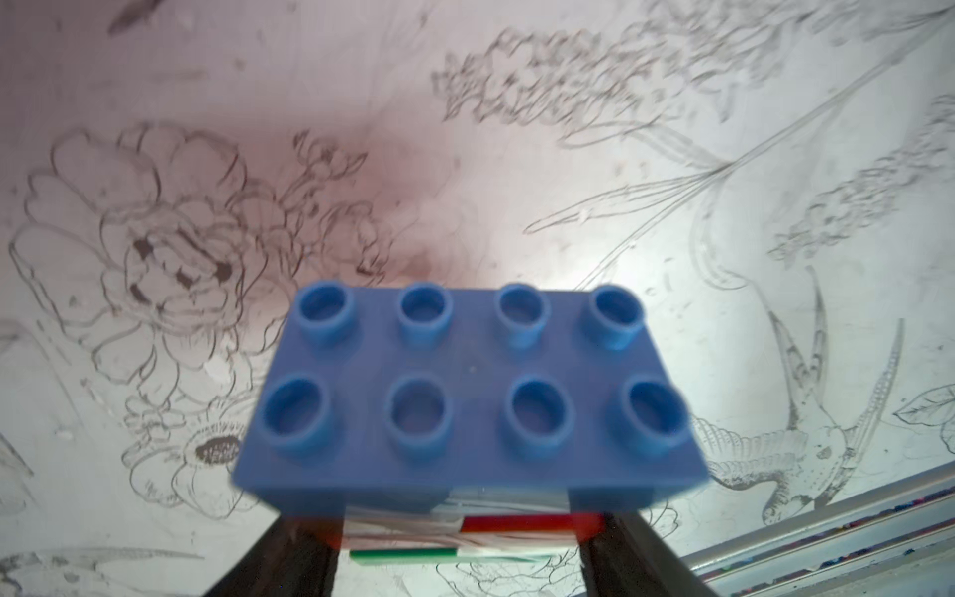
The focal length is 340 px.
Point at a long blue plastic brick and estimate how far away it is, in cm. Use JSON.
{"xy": [363, 394], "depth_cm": 5.0}
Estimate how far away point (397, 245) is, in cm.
13.4
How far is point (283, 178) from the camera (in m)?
0.123
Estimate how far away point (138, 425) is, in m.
0.155
